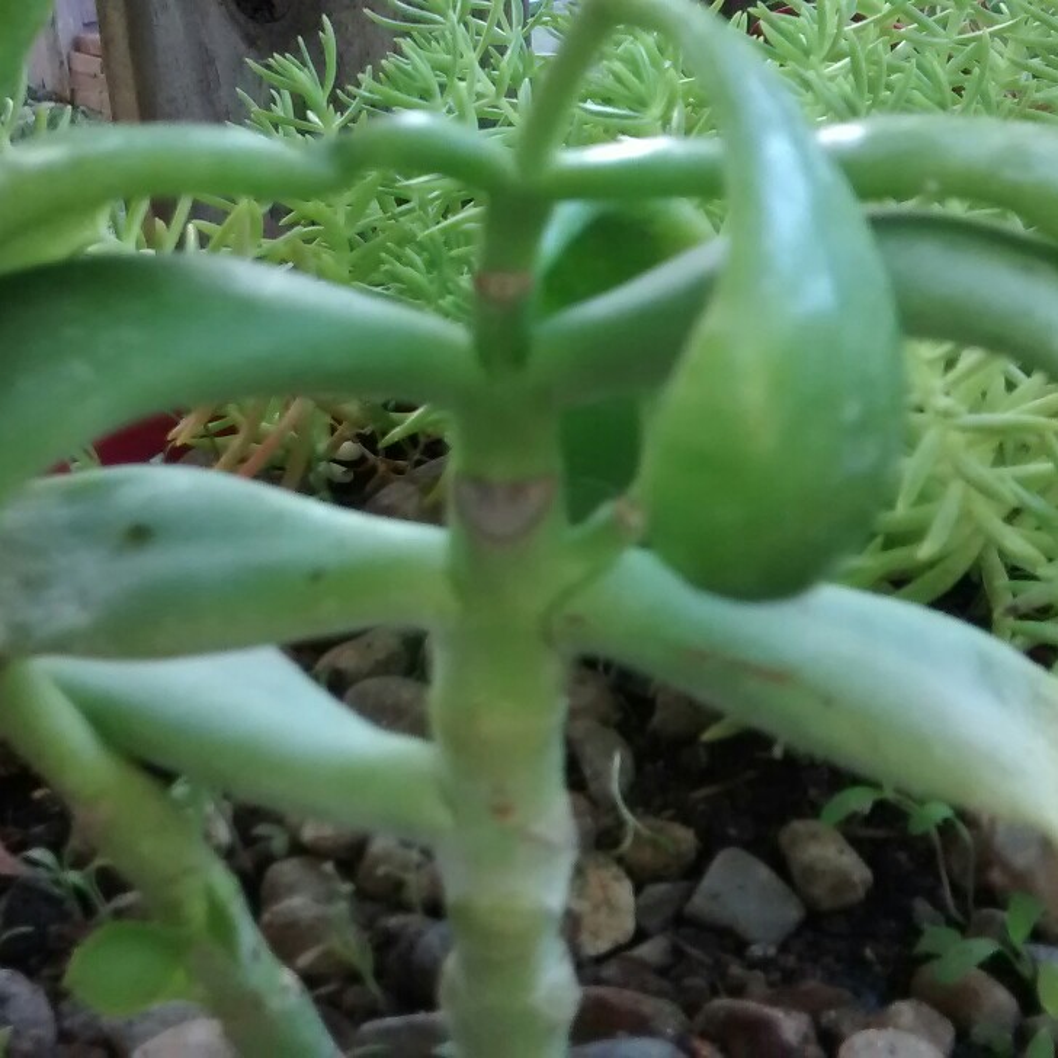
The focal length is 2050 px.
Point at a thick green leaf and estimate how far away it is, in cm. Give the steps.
Pixel: (260, 736)
Edge pixels: (39, 663), (441, 797)
Size in pixels = √((441 − 39)² + (797 − 663)²) = 424 px
Actual size ≈ 5.0 cm
Distance from the camera = focal length × actual size / size in pixels = 2050 × 5.0 / 424 = 24.2 cm
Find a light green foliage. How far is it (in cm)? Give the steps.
Pixel: (130, 968)
Edge pixels: (64, 975), (186, 964)
Size in pixels = √((186 − 64)² + (975 − 964)²) = 122 px
Actual size ≈ 1.5 cm
Distance from the camera = focal length × actual size / size in pixels = 2050 × 1.5 / 122 = 25.2 cm
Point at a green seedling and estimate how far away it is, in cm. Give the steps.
Pixel: (916, 827)
Edge pixels: (846, 786), (975, 871)
Size in pixels = √((975 − 846)² + (871 − 786)²) = 154 px
Actual size ≈ 2.5 cm
Distance from the camera = focal length × actual size / size in pixels = 2050 × 2.5 / 154 = 33.3 cm
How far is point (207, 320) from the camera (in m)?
0.19
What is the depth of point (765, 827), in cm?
35.4
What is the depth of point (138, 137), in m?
0.18
